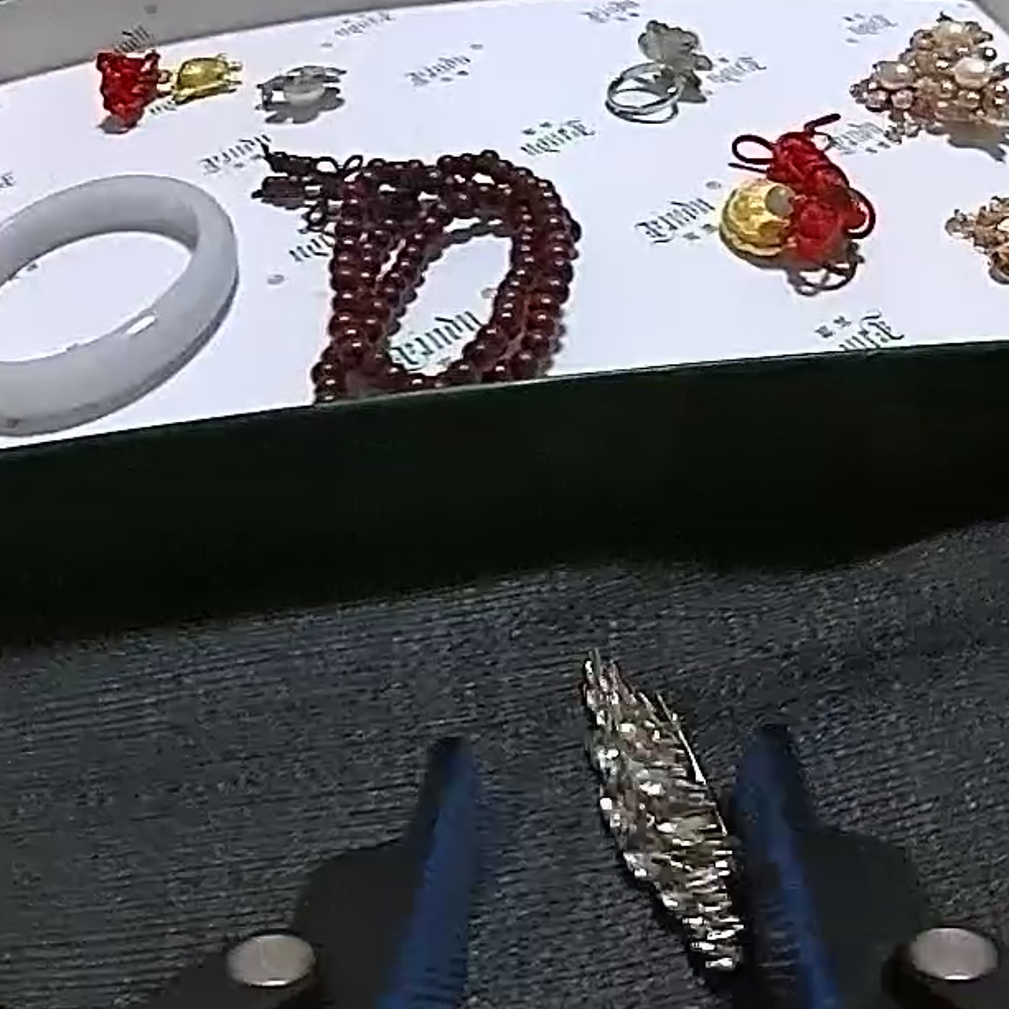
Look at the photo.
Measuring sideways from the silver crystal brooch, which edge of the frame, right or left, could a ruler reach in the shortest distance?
right
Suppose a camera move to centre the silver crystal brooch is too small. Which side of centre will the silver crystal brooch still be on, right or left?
right
